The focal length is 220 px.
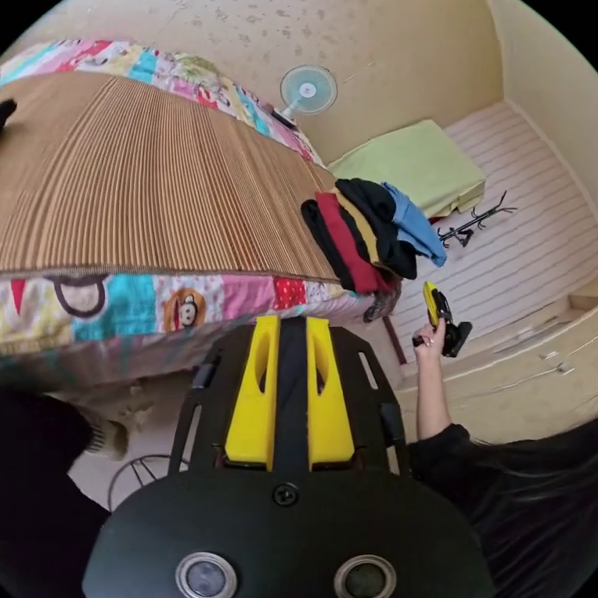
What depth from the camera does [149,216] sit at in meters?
0.290

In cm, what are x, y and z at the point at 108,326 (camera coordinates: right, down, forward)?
(-23.3, 2.6, 20.9)

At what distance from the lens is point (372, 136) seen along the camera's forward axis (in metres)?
1.892

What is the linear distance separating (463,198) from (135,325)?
2.483 meters

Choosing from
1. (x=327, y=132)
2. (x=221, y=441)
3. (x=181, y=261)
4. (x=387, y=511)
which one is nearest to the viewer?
(x=387, y=511)

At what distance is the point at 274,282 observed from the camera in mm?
428

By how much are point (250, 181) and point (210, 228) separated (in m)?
0.273

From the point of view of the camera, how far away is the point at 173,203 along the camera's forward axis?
0.337 meters

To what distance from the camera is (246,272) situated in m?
0.385

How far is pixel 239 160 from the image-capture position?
0.572 meters

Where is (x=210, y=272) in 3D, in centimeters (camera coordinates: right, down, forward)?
(-13.7, -4.3, 32.7)

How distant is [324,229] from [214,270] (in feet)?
1.438

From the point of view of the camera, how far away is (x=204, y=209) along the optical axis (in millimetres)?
385

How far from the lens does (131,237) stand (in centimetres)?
25.1

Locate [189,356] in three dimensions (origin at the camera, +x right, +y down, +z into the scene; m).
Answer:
(-0.217, 0.109, 0.393)

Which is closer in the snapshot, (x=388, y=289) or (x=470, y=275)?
(x=388, y=289)

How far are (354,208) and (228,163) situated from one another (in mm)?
393

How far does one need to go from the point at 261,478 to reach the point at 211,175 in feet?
1.844

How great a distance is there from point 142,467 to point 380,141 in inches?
115.38

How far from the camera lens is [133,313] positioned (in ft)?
0.765

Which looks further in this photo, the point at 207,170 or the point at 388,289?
the point at 388,289

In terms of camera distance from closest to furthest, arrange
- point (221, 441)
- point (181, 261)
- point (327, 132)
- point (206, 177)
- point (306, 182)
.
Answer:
1. point (221, 441)
2. point (181, 261)
3. point (206, 177)
4. point (306, 182)
5. point (327, 132)

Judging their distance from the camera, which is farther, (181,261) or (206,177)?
(206,177)
